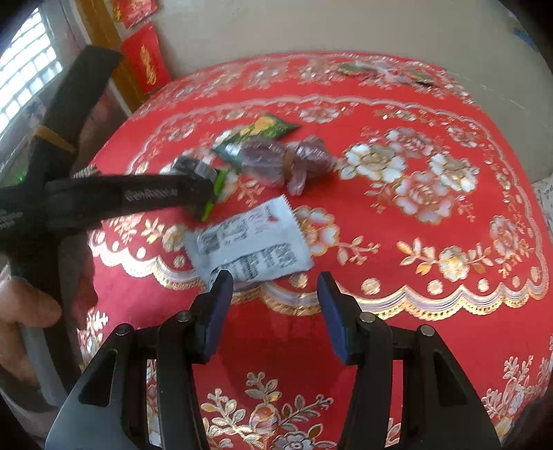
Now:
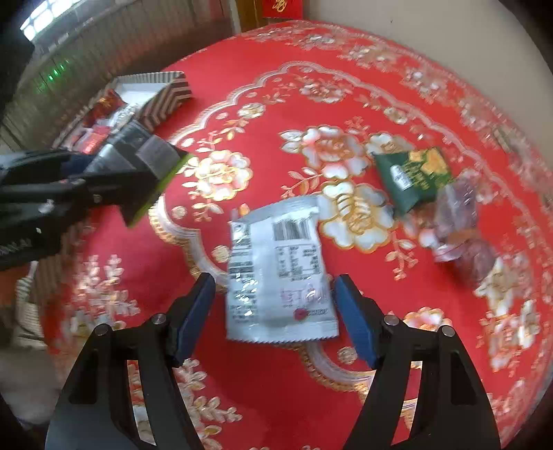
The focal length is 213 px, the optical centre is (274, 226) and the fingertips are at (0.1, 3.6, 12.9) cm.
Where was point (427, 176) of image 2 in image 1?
[255, 136]
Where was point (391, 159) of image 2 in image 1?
[226, 143]
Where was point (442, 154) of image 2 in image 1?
[275, 116]
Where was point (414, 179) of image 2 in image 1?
[244, 143]
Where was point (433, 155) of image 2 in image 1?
[260, 121]
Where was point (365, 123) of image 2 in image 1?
[211, 133]
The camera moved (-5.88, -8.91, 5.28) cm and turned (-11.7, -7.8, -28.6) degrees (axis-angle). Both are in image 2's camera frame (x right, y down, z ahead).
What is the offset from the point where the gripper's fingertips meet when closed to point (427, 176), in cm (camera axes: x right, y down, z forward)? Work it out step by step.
In image 1: (255, 136)
Lens distortion: significant, but it mostly cancels in the depth
With the camera's turn undone = (255, 136) rotated by (11.7, 7.8, 28.6) degrees = (345, 89)
Parallax in y = 89 - 176 = -87 px
Pixels from centre = 89 - 226 = -137 px
Depth = (focal length * move down - pixels from centre * move ahead) / parallax = (213 * (-8.91) - (-137) * 5.28) / (-87) = (-1897.83 - (-723.36)) / (-87) = -1174.47 / (-87) = 13.5 cm
Right of the camera: about 12.3 cm
Down from the camera: about -4.0 cm
Offset = (right, down, depth) - fingertips = (12.3, -4.0, 13.5) - (0.1, 3.6, 12.9) = (12.2, -7.6, 0.6) cm
If I closed now, would that point be between the fingertips? no
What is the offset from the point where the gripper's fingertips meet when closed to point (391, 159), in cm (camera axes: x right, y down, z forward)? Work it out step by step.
In image 1: (226, 143)
Lens distortion: too large to triangulate
Estimated depth: about 14.7 cm
Right of the camera: about 9.5 cm
Down from the camera: about -5.4 cm
Offset = (right, down, depth) - fingertips = (9.5, -5.4, 14.7) - (0.1, 3.6, 12.9) = (9.4, -9.0, 1.8) cm
If I closed now, would that point be between the fingertips? no
